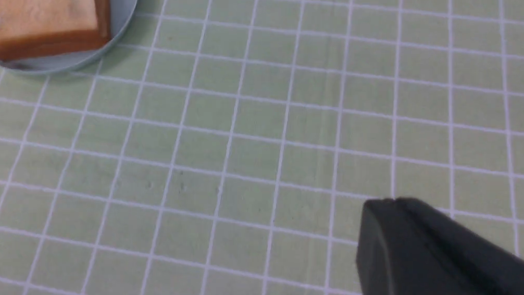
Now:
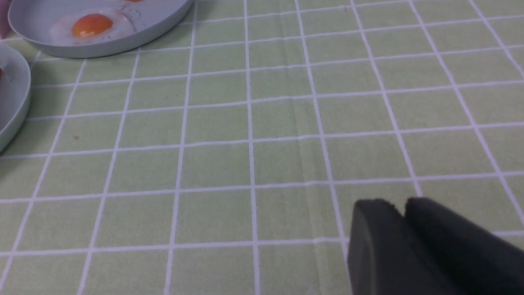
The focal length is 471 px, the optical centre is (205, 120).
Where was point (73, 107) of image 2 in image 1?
[167, 9]
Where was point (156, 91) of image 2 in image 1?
[231, 7]
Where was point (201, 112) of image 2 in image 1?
[263, 34]
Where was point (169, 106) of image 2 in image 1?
[239, 23]
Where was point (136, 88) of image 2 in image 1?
[215, 0]
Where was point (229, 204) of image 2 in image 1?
[272, 112]
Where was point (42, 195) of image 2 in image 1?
[148, 81]
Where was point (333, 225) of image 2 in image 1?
[334, 140]
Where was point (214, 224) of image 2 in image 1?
[260, 124]
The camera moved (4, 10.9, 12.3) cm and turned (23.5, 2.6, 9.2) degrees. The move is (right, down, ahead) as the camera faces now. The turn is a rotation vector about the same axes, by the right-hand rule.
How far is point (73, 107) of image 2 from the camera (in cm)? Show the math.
Same point in image 1: (167, 9)
Lens distortion: small
With the camera's turn undone = (167, 9) rotated by (-23.5, -2.6, -9.2) degrees = (144, 214)
Shift in y = 214 − 107 = 107 px
Pixels from centre = 214 − 120 = 94 px
Depth = (focal length × move down − pixels from centre × move ahead) ÷ shift = (471 × 10.9 − 94 × 12.3) ÷ 107 = (5133.9 − 1156.2) ÷ 107 = 3977.7 ÷ 107 = 37.2 cm
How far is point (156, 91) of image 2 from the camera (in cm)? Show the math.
Same point in image 1: (231, 7)
Lens distortion: small
With the camera's turn undone = (231, 7) rotated by (-23.5, -2.6, -9.2) degrees = (207, 201)
Shift in y = 201 − 91 = 110 px
Pixels from centre = 201 − 120 = 81 px
Depth = (focal length × move down − pixels from centre × move ahead) ÷ shift = (471 × 10.9 − 81 × 12.3) ÷ 110 = (5133.9 − 996.3) ÷ 110 = 4137.6 ÷ 110 = 37.6 cm
